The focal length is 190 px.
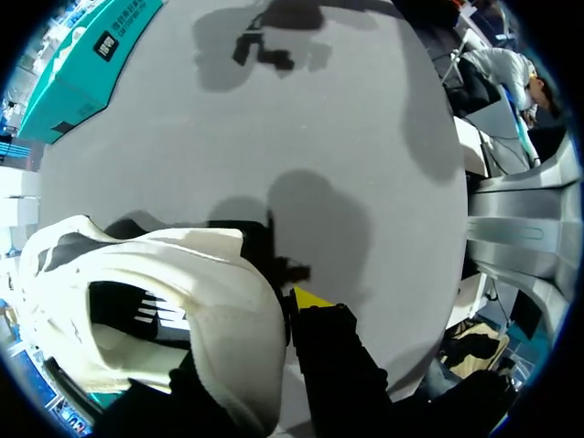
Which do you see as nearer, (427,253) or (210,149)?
(210,149)

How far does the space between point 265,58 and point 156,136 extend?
178 mm

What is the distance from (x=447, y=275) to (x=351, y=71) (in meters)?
0.342

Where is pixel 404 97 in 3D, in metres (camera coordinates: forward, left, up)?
(0.211, -0.170, 0.181)

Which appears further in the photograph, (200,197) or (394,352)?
(394,352)

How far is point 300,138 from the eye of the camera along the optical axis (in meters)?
0.203

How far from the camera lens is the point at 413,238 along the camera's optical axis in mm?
220

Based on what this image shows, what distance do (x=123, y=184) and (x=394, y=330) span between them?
0.442m

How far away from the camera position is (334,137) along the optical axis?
0.676 ft

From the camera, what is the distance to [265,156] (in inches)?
7.92

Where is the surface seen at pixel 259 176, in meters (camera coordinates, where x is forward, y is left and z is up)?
(0.202, 0.035, 0.046)

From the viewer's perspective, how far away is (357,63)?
20.3cm

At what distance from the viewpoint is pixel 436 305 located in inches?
9.08

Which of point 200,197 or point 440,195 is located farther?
point 440,195

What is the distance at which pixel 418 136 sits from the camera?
21.5 centimetres

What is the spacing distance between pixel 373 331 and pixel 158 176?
0.348 meters

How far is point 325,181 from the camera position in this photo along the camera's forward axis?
0.681 feet

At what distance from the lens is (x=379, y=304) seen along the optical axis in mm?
221

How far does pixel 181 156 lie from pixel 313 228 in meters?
0.174

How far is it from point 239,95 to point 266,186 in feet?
0.395

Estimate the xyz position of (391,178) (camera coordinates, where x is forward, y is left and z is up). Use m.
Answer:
(0.214, -0.123, 0.049)
